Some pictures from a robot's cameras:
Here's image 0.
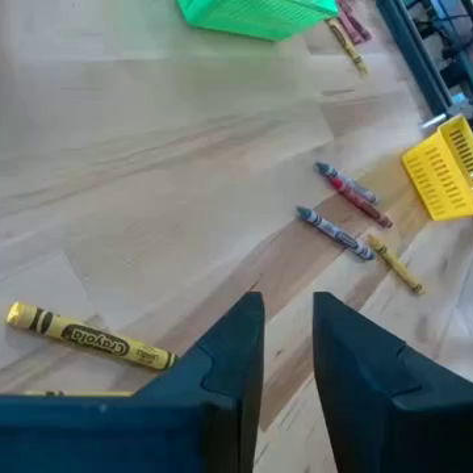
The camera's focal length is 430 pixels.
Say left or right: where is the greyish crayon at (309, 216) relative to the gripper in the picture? Right.
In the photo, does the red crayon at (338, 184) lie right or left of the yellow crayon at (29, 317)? Right.
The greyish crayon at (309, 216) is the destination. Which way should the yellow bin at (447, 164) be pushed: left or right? Left.
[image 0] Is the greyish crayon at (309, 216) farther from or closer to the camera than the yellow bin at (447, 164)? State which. Closer.
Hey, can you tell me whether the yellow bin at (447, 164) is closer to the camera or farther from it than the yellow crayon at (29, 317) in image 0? Farther.
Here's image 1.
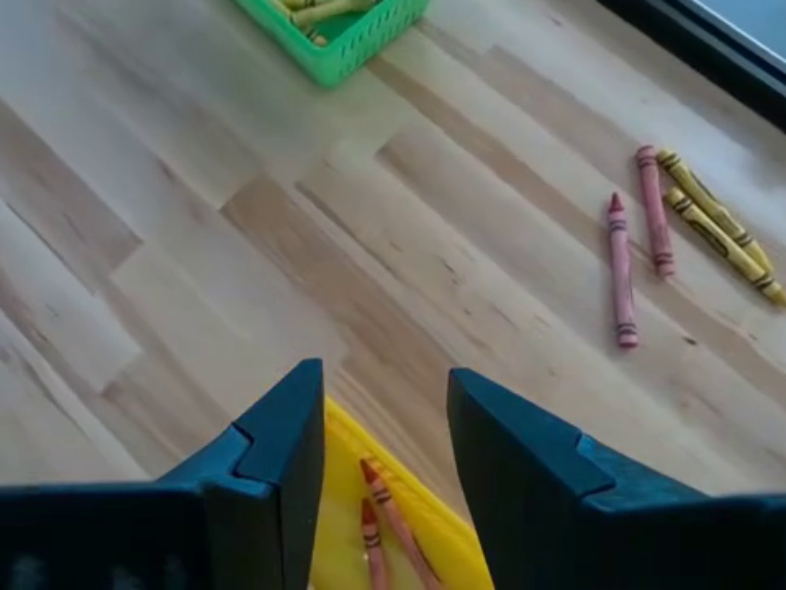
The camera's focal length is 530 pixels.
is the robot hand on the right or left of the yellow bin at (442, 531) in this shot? Left.
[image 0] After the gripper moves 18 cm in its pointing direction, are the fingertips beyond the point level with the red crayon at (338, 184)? No.
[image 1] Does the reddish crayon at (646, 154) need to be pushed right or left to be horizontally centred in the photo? Left.
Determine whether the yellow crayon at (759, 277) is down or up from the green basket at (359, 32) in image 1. Down.
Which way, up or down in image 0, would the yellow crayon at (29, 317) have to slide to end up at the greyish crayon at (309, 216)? Up.
